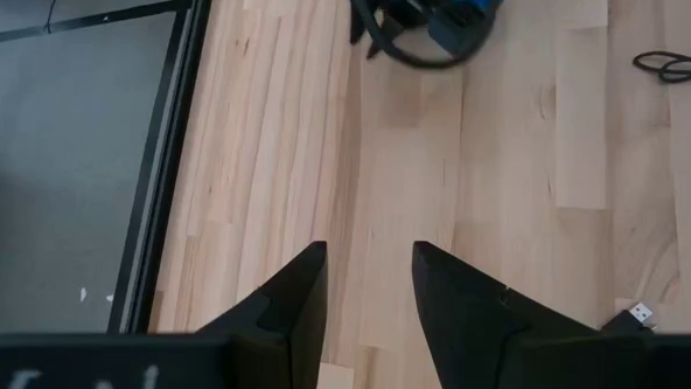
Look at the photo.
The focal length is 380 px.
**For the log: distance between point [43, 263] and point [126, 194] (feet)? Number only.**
1.9

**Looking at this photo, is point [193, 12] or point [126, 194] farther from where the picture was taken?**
point [126, 194]

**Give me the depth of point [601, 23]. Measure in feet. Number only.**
1.3

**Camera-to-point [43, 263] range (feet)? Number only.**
5.9

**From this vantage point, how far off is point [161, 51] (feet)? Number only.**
6.1

